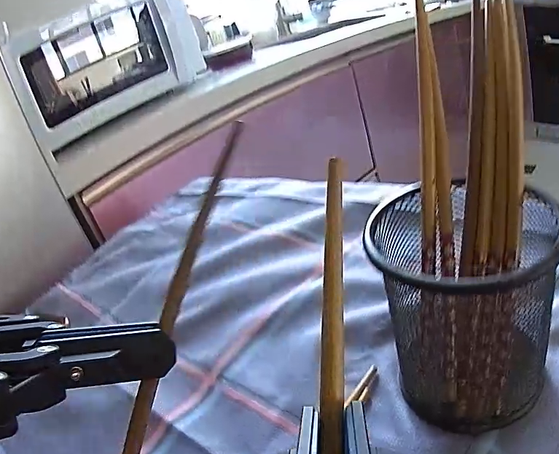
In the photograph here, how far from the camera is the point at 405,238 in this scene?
217 millimetres

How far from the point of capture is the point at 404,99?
50.26 inches

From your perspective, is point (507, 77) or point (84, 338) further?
point (507, 77)

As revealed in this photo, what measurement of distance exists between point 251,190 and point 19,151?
30.0 cm

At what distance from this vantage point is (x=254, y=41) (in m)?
1.492

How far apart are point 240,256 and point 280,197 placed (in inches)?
3.76

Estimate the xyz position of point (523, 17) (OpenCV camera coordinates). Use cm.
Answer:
(113.4, -109.5, 179.5)

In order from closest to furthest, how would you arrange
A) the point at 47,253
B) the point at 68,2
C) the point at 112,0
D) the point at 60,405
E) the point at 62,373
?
the point at 62,373, the point at 60,405, the point at 47,253, the point at 112,0, the point at 68,2

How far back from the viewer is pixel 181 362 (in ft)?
0.983

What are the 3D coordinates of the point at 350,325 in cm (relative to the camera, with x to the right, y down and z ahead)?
(4.5, 6.3, 27.9)

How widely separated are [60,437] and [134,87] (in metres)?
0.747

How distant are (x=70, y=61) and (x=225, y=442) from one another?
0.799 m

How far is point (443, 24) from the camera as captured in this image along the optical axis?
1406mm

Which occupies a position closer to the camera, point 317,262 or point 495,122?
point 495,122

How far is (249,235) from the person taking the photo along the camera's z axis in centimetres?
41.6

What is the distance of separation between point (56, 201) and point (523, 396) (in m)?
0.558

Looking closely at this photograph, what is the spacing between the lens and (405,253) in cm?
21.8

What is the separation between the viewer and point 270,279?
13.70 inches

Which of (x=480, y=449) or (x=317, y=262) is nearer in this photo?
(x=480, y=449)

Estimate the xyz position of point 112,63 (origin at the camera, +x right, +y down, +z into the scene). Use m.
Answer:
(-0.337, -0.339, 0.821)

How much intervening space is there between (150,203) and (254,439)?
568mm

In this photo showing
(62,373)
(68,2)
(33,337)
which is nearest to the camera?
(62,373)

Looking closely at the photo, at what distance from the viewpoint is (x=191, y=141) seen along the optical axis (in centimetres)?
77.6
